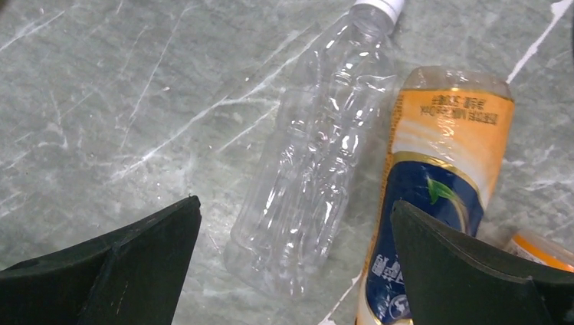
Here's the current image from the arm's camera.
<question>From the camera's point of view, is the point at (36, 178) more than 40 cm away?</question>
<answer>nope</answer>
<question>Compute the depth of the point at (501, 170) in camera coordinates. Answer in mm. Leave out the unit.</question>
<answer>233</answer>
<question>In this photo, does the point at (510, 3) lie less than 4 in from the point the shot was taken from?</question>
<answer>nope</answer>
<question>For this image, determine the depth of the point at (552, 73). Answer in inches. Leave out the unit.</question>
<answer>8.9</answer>
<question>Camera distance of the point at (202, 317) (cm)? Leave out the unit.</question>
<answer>26.2</answer>
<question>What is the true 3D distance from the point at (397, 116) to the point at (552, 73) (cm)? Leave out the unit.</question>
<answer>13.0</answer>
